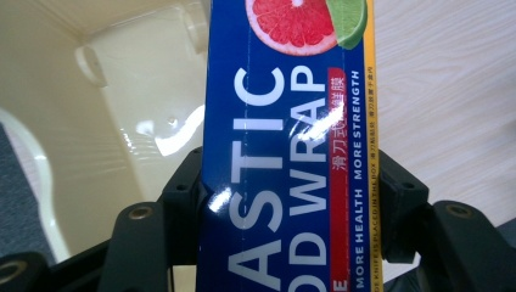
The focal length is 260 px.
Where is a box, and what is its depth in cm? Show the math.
Location: (289, 240)
Opposite edges: (205, 146), (376, 146)
Apparent span = 376 - 205 = 171 px
True span: about 5.3 cm
Depth = focal length * true span / apparent span = 260 * 5.3 / 171 = 8.1 cm
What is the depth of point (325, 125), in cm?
8.0
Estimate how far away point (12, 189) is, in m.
0.945
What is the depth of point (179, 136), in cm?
34.2
